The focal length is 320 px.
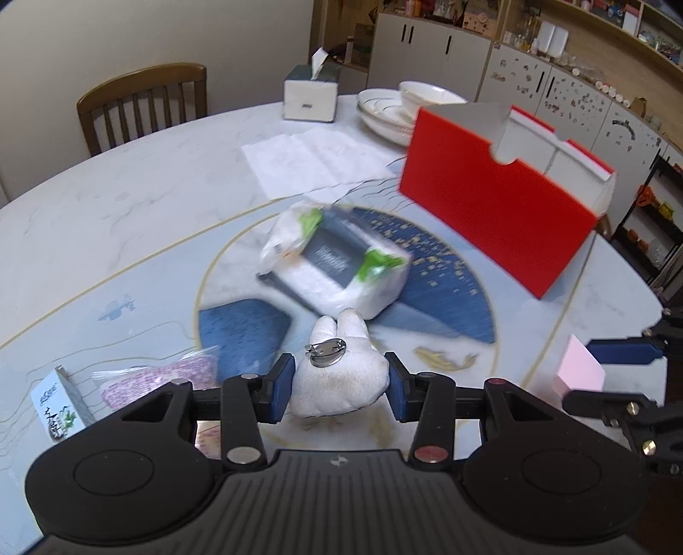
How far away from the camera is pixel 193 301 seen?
23.5 cm

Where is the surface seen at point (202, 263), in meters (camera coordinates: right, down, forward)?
(-0.118, -0.018, 0.261)

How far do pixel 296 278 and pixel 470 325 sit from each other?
0.484 feet

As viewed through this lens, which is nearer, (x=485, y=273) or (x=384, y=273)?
(x=384, y=273)

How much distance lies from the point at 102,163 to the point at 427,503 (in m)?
0.541

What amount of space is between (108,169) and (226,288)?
0.314 m

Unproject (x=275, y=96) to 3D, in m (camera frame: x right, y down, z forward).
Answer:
(-0.267, -0.792, 1.167)

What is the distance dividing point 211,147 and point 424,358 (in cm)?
38.9

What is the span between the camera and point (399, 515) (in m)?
0.042

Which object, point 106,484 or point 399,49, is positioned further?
point 399,49

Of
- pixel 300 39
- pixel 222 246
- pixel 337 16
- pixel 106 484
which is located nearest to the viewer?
pixel 106 484

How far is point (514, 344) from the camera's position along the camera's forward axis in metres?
0.241

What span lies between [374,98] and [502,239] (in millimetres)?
345

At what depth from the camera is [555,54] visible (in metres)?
1.268

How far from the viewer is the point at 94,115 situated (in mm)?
706

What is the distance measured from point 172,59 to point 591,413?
1.272 m

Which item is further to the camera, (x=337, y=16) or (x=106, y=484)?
(x=337, y=16)

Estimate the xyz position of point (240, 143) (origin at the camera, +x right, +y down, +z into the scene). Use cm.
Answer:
(-14.0, -20.3, 41.3)

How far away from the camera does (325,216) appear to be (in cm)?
22.8

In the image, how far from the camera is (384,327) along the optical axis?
24.0 centimetres

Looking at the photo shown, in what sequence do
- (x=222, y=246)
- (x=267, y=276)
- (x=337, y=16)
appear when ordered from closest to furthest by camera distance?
(x=267, y=276) → (x=222, y=246) → (x=337, y=16)

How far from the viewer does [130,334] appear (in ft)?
0.679

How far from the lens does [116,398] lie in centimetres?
13.8
